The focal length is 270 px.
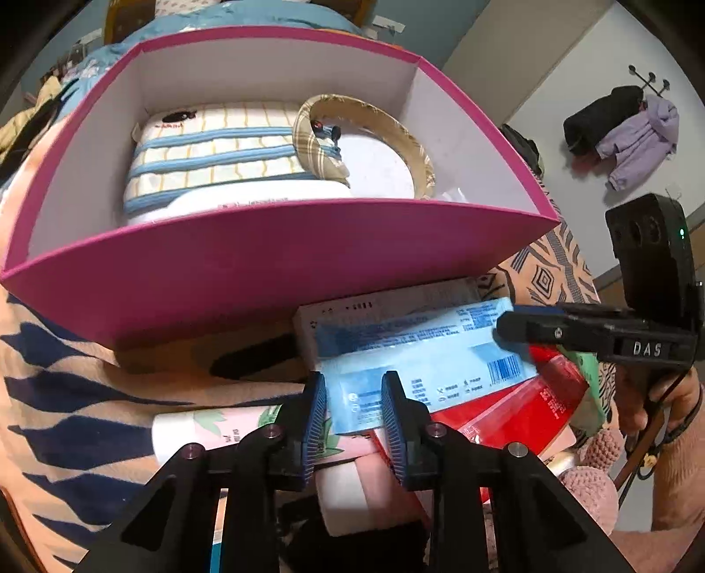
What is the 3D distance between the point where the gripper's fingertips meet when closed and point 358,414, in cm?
1.8

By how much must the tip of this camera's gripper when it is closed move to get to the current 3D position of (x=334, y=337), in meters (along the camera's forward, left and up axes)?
(0.015, 0.010, 0.020)

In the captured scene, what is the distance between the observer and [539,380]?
0.486 ft

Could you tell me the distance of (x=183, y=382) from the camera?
0.363 feet

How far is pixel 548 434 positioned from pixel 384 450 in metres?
0.103

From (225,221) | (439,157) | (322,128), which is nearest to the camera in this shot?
(225,221)

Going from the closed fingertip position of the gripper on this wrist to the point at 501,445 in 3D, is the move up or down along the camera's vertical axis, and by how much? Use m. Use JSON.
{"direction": "down", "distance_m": 0.038}

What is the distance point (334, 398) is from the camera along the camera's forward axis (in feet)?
0.441

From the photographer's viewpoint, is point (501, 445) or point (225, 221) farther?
point (501, 445)

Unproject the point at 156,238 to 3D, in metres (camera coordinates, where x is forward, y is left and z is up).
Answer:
(0.056, 0.053, 0.019)

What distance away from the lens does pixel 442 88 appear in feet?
0.631

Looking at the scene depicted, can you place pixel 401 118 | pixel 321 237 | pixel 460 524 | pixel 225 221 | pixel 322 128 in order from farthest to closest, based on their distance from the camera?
pixel 401 118 > pixel 322 128 > pixel 321 237 > pixel 225 221 > pixel 460 524

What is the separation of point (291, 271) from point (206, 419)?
0.080m

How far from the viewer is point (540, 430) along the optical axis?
12.4cm

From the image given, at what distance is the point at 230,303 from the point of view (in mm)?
115

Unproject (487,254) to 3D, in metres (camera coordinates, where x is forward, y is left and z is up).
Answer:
(0.164, -0.090, 0.038)

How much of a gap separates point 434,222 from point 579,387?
6.93 inches

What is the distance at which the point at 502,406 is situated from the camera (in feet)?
0.444

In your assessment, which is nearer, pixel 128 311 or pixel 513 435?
pixel 128 311

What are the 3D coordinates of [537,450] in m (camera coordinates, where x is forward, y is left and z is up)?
(0.116, -0.106, -0.081)

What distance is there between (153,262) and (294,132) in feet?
0.564

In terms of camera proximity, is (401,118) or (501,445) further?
(401,118)

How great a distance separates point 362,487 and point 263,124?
0.282 metres

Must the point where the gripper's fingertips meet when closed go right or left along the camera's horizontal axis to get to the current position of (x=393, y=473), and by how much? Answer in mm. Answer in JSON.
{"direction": "right", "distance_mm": 19}

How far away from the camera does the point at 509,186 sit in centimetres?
17.4

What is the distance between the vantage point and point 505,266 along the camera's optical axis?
10.33 inches

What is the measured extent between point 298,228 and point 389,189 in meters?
0.186
